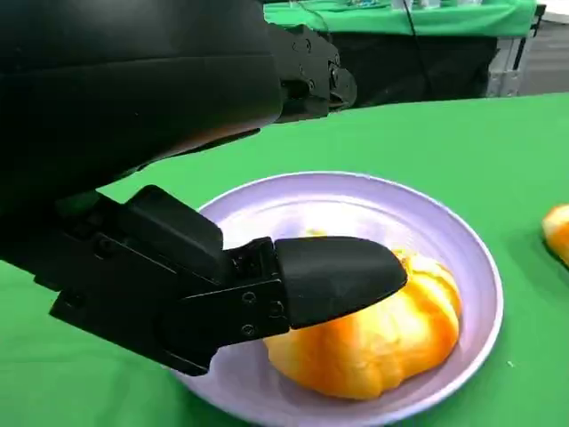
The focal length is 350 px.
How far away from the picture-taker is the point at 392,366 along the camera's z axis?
14.3 centimetres

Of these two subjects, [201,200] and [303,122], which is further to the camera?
[303,122]

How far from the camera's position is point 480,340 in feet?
0.519

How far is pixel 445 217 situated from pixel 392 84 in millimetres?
710

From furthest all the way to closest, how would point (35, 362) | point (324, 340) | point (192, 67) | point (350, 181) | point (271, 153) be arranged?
point (271, 153)
point (350, 181)
point (35, 362)
point (324, 340)
point (192, 67)

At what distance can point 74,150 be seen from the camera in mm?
58

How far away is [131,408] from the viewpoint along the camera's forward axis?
16.2cm

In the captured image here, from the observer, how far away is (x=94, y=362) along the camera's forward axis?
0.184m

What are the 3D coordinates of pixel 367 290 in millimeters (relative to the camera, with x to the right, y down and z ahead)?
(23, 22, 103)

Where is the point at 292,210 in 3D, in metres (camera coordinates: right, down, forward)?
(0.003, -0.004, 0.276)

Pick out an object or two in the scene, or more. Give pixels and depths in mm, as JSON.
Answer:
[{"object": "bread", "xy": [382, 342], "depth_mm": 144}]

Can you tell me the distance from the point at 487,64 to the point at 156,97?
0.983m

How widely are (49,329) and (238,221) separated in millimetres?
136

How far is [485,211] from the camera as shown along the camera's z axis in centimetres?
27.4

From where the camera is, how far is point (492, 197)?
0.290 m

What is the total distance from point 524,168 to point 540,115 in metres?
0.172

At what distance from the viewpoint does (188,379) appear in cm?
14.9

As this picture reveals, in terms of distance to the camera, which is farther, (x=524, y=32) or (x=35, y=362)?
(x=524, y=32)
